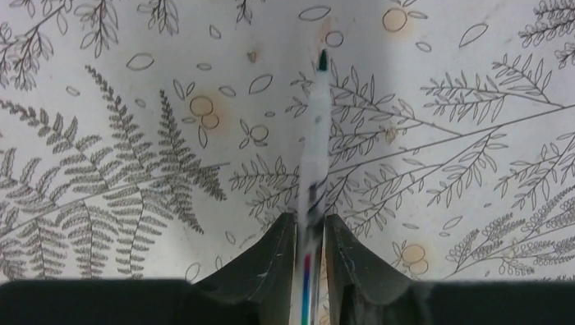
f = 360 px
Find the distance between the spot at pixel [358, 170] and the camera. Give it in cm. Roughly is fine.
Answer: About 14 centimeters.
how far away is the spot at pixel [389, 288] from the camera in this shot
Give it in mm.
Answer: About 71 millimeters.
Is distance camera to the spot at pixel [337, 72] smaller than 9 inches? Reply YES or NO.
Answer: YES.
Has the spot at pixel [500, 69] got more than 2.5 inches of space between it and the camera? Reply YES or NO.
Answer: YES.
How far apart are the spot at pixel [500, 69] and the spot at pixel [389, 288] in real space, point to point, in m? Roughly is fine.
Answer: About 0.10 meters.
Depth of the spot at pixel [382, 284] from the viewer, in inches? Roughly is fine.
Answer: About 3 inches.
